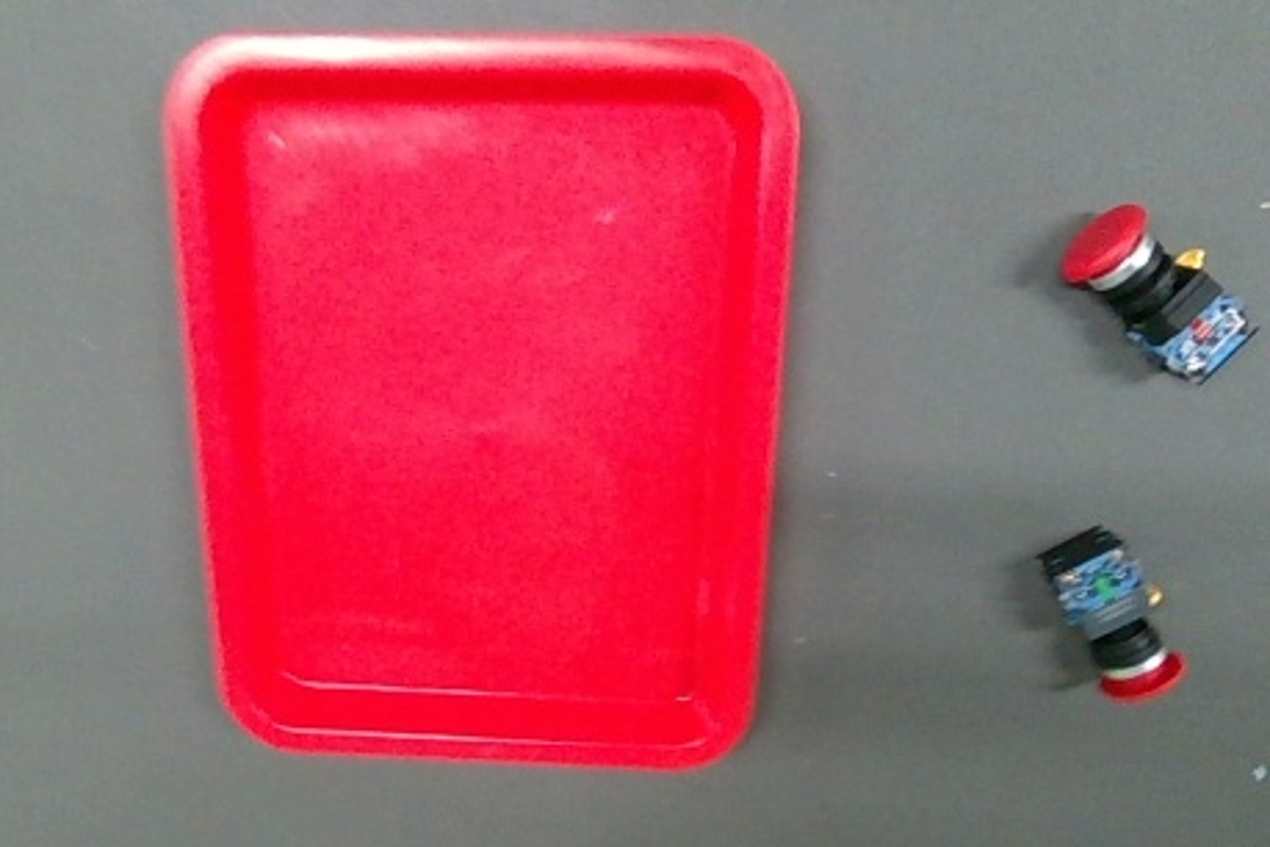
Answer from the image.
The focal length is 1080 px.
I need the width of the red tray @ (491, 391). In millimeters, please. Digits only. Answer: 269
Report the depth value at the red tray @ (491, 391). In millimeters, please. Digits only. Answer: 505
